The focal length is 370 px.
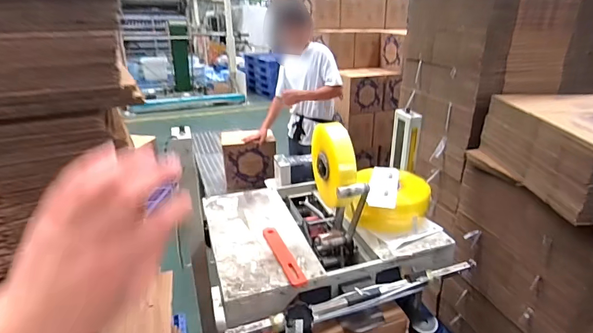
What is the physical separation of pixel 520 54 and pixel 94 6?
1.559 metres

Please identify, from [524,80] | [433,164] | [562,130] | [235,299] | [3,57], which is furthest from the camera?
[433,164]

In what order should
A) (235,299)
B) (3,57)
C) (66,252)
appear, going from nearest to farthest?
1. (66,252)
2. (3,57)
3. (235,299)

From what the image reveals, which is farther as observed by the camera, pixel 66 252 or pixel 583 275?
pixel 583 275

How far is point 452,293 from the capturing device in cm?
177.4

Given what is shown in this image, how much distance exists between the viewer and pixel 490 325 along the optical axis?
1585 millimetres

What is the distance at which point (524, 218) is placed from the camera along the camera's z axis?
126.3 centimetres

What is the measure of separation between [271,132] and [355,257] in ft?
5.525

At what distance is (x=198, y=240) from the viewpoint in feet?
3.983

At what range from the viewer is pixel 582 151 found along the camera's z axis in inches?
36.92

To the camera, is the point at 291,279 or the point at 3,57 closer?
the point at 3,57

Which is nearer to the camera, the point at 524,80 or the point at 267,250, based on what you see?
the point at 267,250

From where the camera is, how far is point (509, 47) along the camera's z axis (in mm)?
1426

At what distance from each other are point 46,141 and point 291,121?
7.134 feet

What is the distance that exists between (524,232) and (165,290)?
3.974 feet

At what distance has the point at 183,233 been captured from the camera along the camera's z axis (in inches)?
48.11

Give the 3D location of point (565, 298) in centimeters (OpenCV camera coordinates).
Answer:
(96.8, 47.7, 125.1)

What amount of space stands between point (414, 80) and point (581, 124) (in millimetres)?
991

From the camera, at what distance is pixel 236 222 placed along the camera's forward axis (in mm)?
1224

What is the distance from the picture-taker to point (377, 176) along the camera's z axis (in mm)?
1275

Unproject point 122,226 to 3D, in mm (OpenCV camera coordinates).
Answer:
(-117, 41, 270)

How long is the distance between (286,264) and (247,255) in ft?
0.408

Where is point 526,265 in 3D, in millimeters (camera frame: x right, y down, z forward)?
(875, 375, 1334)
